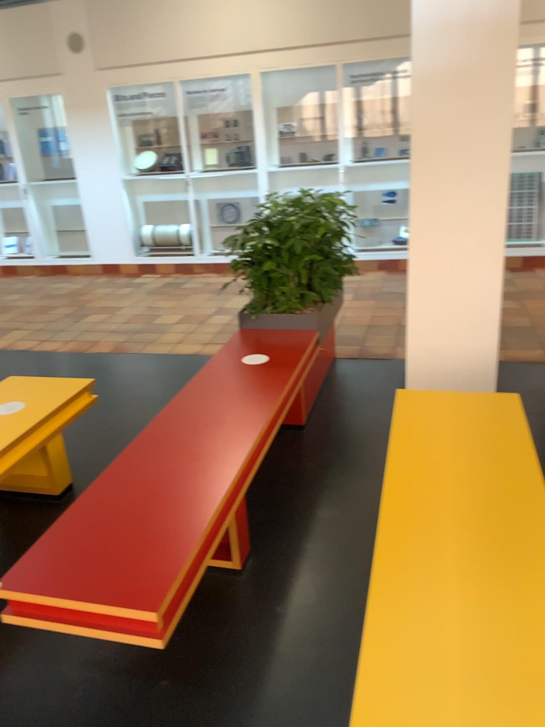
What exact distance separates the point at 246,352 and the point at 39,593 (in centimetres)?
182

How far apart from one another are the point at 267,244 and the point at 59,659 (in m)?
2.40

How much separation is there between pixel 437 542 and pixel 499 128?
7.35 ft

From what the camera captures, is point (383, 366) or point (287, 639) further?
point (383, 366)

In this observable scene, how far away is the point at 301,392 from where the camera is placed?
316 cm

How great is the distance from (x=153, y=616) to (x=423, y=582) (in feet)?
2.33

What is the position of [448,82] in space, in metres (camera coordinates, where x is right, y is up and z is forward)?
(0.89, 1.36, 3.00)

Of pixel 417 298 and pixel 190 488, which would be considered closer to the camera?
pixel 190 488

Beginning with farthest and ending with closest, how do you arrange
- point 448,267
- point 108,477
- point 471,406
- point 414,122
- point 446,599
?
1. point 448,267
2. point 414,122
3. point 471,406
4. point 108,477
5. point 446,599

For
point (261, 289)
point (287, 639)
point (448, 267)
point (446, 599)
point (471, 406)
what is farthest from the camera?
point (261, 289)

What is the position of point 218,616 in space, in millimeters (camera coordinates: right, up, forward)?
(-183, -906, 2088)

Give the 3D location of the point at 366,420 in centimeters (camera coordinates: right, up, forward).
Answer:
(53, -36, 334)

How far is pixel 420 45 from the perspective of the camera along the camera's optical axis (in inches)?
117

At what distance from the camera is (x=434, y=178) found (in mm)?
3184

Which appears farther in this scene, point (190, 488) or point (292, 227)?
point (292, 227)

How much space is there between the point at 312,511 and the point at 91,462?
126 centimetres

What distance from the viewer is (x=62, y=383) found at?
3.00 metres

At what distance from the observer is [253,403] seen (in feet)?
8.73

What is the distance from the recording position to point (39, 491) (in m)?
2.76

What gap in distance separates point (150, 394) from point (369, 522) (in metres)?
1.88

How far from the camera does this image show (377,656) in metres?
1.35

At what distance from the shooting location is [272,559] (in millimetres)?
2346

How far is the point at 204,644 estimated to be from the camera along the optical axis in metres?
1.97
